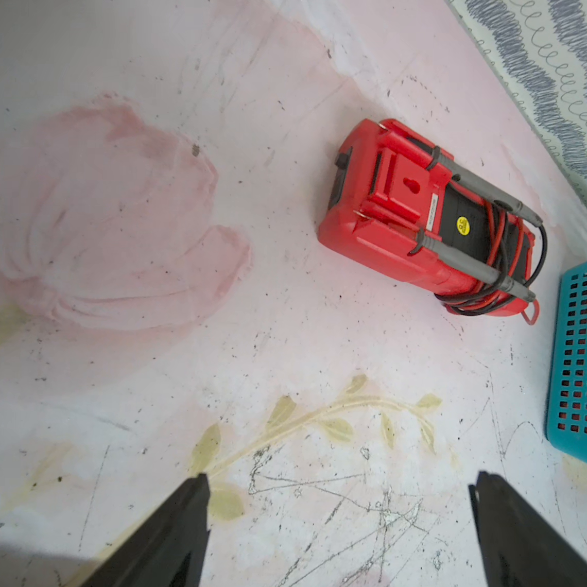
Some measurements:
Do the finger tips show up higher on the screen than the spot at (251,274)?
No.
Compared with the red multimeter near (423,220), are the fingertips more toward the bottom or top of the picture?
The fingertips are closer to the bottom edge than the red multimeter near (423,220).
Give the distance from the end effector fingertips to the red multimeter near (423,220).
Close to 17.2 cm.
